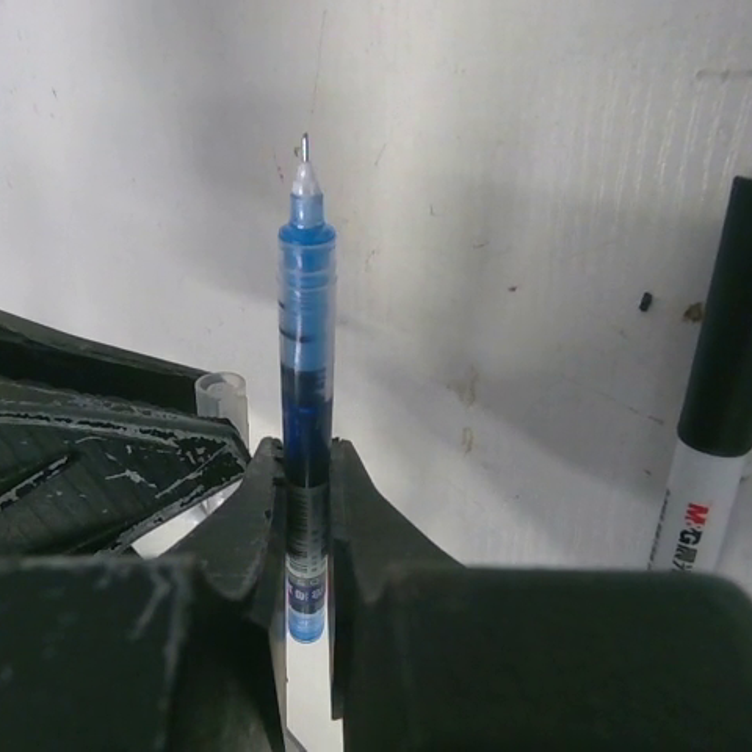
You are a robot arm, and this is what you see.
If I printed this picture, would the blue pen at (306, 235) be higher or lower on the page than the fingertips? Higher
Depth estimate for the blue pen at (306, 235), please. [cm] About 9.2 cm
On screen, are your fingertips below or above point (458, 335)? Below
